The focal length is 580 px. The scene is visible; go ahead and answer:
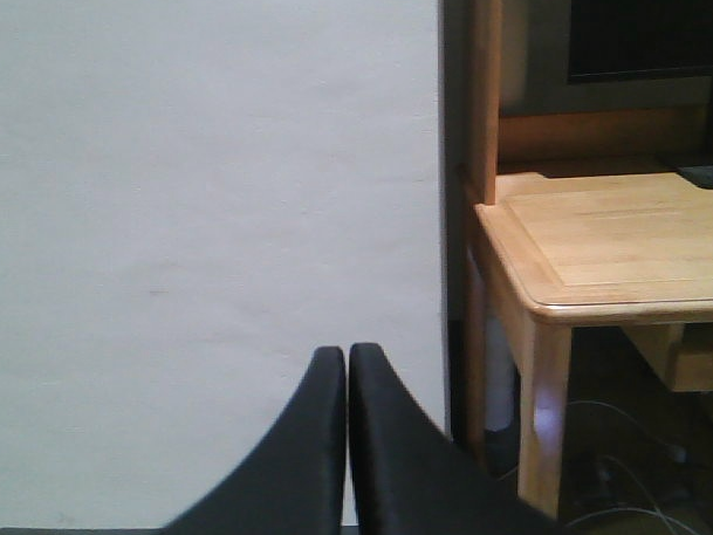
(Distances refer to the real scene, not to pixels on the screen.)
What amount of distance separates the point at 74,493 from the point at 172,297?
0.483 meters

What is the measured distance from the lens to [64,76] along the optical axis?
0.782m

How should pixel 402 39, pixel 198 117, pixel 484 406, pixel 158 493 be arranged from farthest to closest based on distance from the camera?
pixel 484 406 → pixel 158 493 → pixel 198 117 → pixel 402 39

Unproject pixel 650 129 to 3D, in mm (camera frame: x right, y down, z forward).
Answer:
(499, -235, 999)

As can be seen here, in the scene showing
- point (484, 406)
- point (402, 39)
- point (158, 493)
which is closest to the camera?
point (402, 39)

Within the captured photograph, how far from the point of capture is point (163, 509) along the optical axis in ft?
3.669

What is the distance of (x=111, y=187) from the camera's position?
0.848 m

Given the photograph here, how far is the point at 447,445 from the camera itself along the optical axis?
0.082 metres

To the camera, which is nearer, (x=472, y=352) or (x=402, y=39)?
(x=402, y=39)

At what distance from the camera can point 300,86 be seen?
77.8cm

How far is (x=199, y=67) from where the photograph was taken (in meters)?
0.772

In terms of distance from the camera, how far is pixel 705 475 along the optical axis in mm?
1296

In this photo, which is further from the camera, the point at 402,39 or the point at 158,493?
the point at 158,493

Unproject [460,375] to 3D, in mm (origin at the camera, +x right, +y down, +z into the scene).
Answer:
(213, 220, 1209)

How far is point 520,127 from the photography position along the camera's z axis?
100.2 centimetres

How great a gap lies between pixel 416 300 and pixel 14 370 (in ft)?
2.268

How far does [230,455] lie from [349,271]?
428 mm

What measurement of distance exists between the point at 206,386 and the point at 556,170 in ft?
2.252

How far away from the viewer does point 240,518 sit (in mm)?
64

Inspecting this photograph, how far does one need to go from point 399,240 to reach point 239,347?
321 millimetres

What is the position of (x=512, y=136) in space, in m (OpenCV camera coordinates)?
(0.270, -0.228, 1.009)

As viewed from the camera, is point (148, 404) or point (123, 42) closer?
point (123, 42)

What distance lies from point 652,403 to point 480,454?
540mm
